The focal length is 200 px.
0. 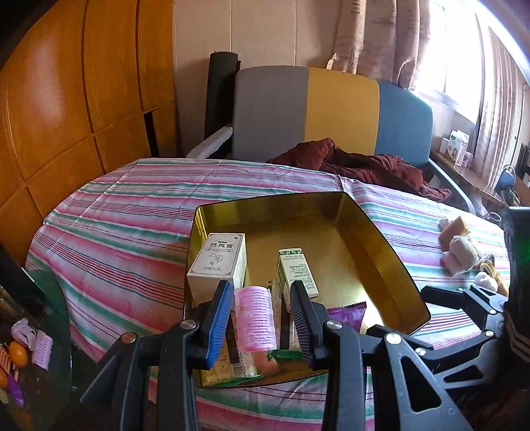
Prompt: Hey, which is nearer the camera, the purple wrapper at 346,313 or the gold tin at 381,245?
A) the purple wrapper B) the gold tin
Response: A

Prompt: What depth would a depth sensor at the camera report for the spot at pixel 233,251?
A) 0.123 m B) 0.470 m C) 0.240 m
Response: C

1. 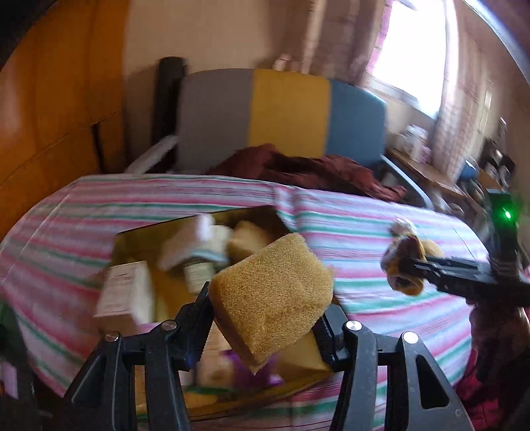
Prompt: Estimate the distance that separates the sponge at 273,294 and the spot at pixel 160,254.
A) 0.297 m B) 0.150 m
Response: A

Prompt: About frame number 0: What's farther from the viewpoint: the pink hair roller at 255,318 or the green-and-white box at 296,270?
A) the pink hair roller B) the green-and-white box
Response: B

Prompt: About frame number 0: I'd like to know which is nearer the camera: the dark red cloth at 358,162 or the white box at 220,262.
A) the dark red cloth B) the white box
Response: B

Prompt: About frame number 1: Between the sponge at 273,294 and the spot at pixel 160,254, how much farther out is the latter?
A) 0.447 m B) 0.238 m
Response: B

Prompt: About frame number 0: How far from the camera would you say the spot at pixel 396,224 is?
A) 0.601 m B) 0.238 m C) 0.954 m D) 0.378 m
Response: D

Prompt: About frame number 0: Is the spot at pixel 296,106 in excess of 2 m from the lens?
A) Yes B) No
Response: B

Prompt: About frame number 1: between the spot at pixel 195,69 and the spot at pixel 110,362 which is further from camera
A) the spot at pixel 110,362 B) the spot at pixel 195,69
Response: B

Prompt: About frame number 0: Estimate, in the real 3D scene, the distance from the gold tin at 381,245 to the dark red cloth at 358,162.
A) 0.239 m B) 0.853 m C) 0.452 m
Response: C

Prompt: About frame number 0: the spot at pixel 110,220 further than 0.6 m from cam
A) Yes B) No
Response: B

